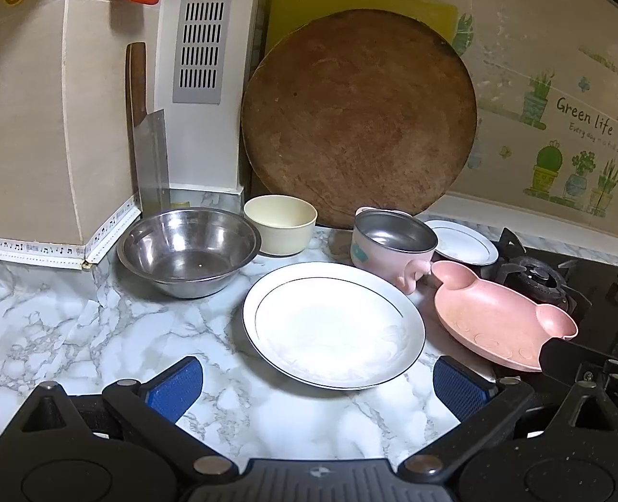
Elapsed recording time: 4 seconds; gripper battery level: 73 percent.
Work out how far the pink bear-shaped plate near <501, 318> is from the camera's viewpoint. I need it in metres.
Relative to the camera, the pink bear-shaped plate near <501, 318> sits at a depth of 0.448 meters.
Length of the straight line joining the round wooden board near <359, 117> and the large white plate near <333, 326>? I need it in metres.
In the real scene, the round wooden board near <359, 117> and the large white plate near <333, 326> are separated by 0.319 meters, point to point.
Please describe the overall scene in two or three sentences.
A kitchen counter with a marble pattern holds several pieces of tableware, with a large round wooden board leaning against the wall behind them. A bladed tool with a wooden handle stands at the left, and a black gas stove is at the right. The dark jaws of a gripper with blue pads extend into the foreground.
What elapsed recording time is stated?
4 seconds.
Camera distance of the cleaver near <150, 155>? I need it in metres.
Looking through the camera, the cleaver near <150, 155> is about 0.489 meters away.
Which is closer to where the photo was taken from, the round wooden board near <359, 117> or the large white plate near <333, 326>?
In the depth comparison of the round wooden board near <359, 117> and the large white plate near <333, 326>, the closer one is the large white plate.
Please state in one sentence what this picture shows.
The picture shows a robotic gripper facing a marble-patterned kitchen counter on which various bowls and plates are arranged beside a stove.
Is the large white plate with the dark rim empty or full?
It is empty.
